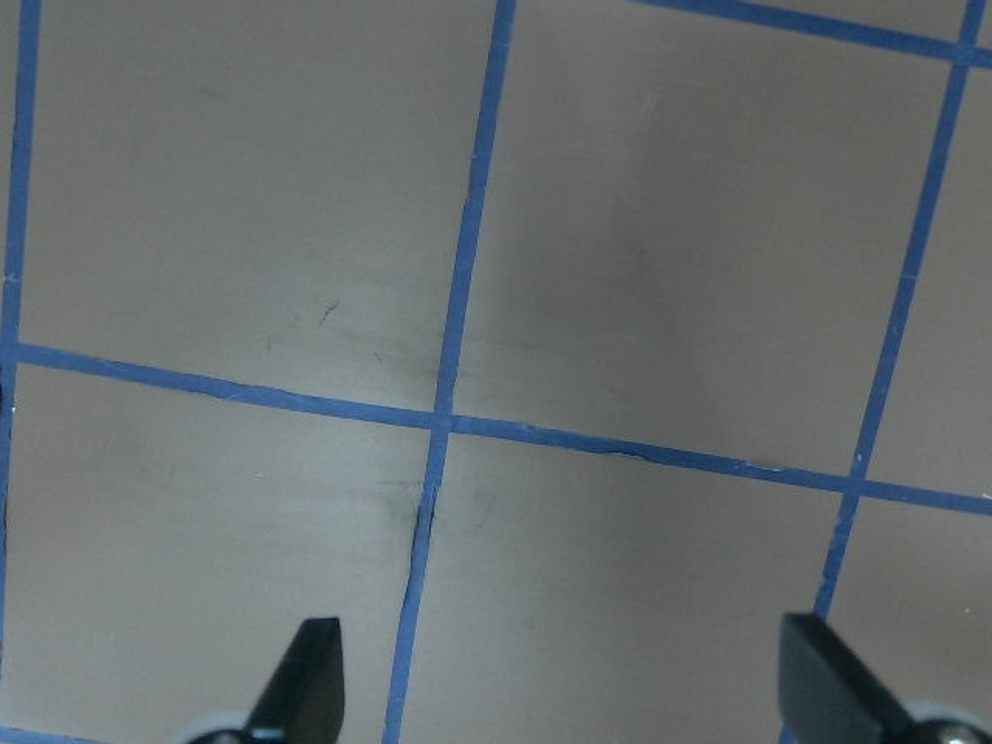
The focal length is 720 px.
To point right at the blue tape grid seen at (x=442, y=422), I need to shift 4.5 cm to the left and 0.5 cm up.
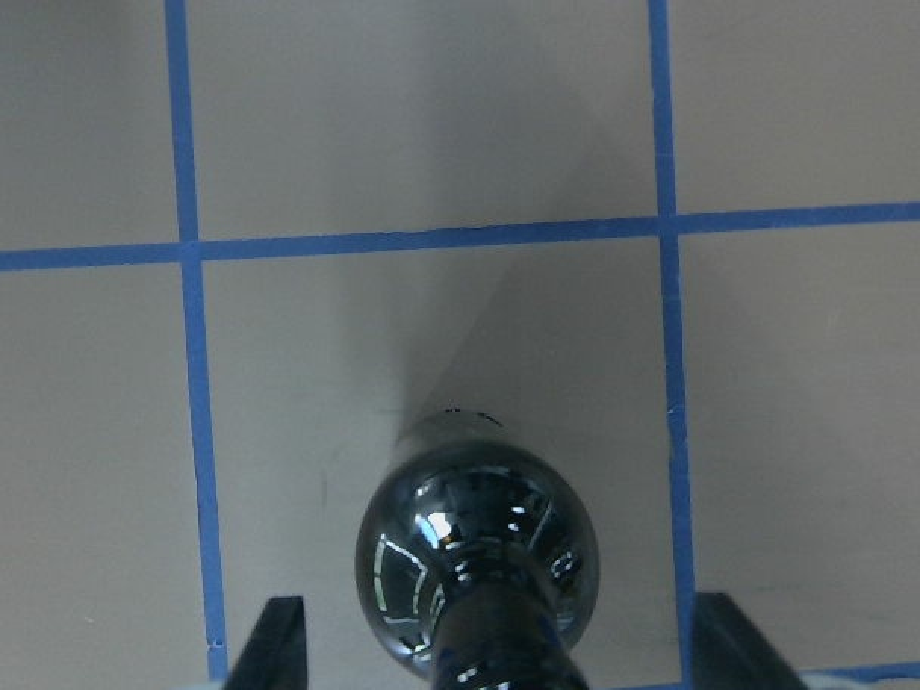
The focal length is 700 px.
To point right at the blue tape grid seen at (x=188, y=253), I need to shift 13.8 cm to the left and 9.3 cm up.
